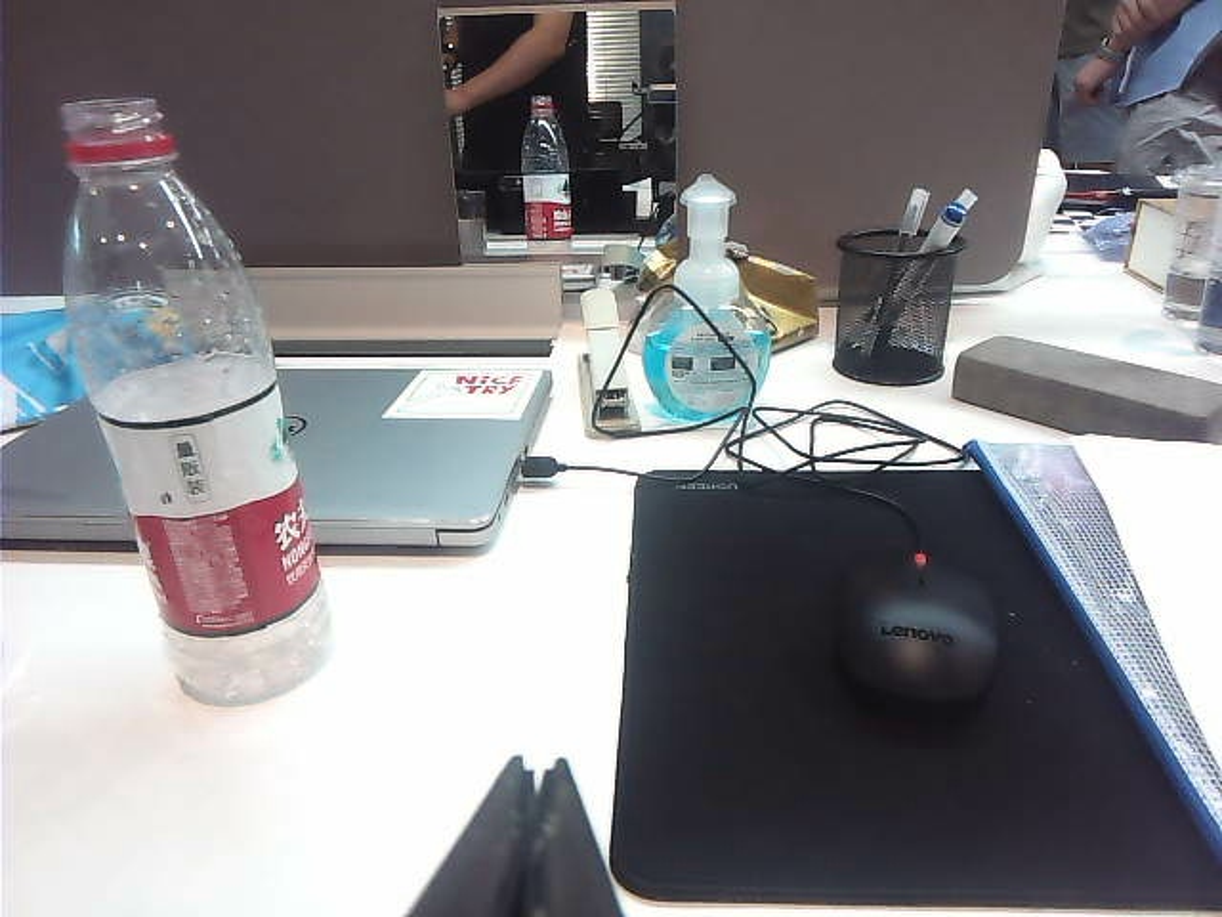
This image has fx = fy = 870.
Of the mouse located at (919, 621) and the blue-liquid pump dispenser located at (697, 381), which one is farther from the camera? blue-liquid pump dispenser
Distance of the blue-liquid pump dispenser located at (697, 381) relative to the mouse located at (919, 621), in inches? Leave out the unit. 10.7
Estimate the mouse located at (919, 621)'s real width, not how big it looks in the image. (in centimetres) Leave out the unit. 6.0
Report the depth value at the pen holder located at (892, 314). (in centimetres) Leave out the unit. 63.5
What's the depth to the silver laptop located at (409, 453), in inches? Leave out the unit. 20.2
